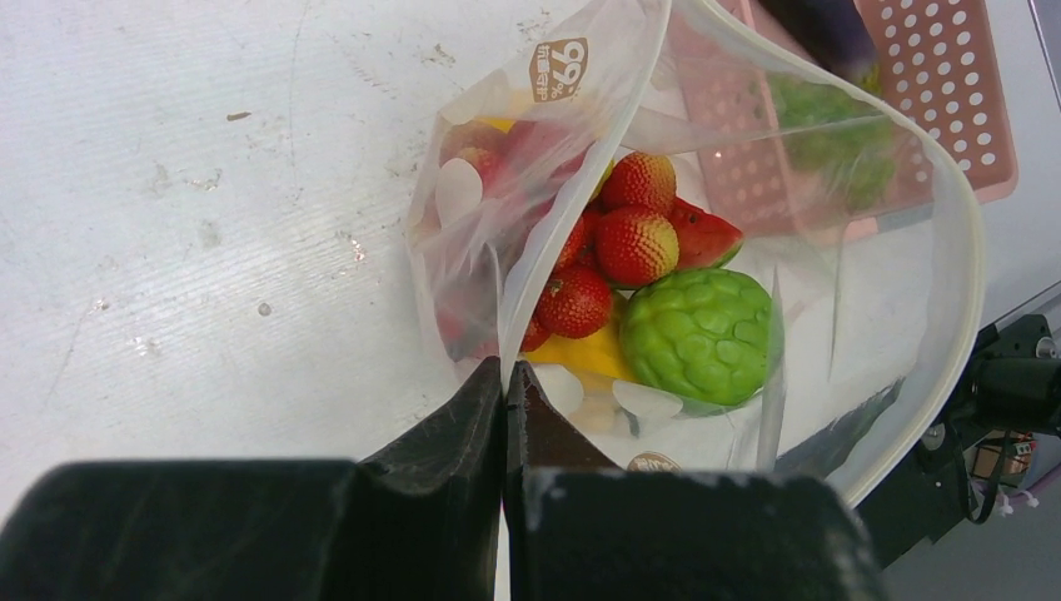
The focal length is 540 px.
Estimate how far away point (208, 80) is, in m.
0.298
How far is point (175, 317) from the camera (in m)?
0.289
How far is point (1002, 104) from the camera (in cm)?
37.5
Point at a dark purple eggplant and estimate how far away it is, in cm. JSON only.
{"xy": [823, 24], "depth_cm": 39.9}
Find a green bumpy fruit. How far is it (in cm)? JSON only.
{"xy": [695, 334], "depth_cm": 24.4}
